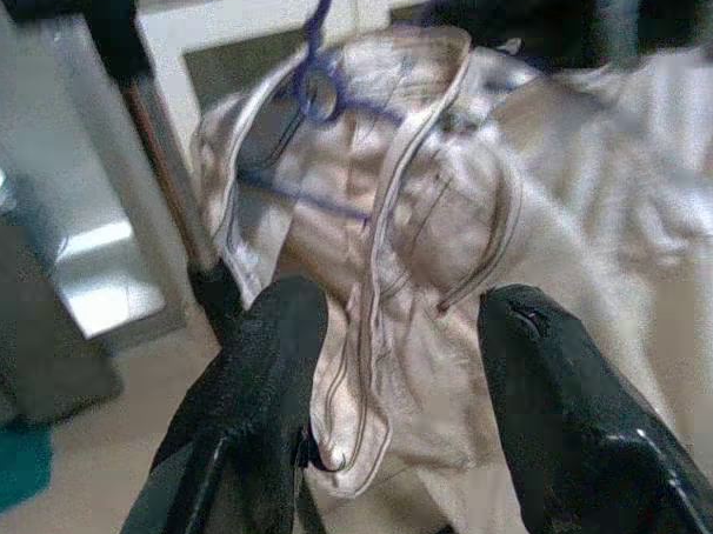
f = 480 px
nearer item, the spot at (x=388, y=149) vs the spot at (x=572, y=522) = The spot at (x=572, y=522).
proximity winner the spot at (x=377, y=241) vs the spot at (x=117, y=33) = The spot at (x=117, y=33).
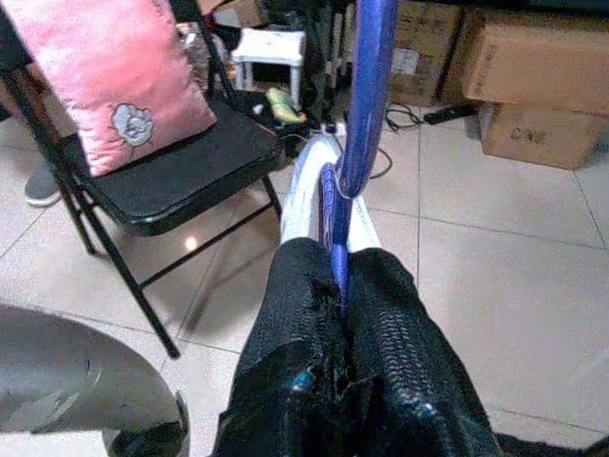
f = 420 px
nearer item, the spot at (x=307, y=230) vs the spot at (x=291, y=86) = The spot at (x=307, y=230).
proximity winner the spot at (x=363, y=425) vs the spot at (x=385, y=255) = The spot at (x=363, y=425).
